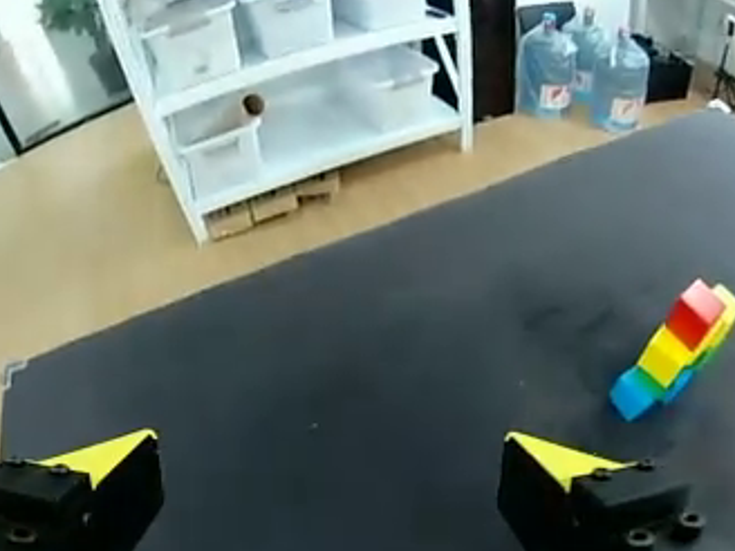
Along the viewing direction, how far away is the spot at (57, 339)? Round it. Answer: 135 cm from the camera.
So how far away from us is the spot at (131, 292) in this picture? Round it. Answer: I'd say 148 cm.
What's the camera's distance to the spot at (489, 498)? Round it. Answer: Looks like 30 cm.
How far is the spot at (644, 390) from me, looking through this camera? Round it. Answer: Around 31 cm.
Is distance camera to the spot at (236, 265) smaller than 86 cm? (yes/no) Answer: No
Looking at this photo, what's the depth of the spot at (191, 496)? Round it. Answer: Its depth is about 32 cm.
How far from the camera would you say the spot at (440, 531) is? Round it. Answer: 29 cm, roughly.
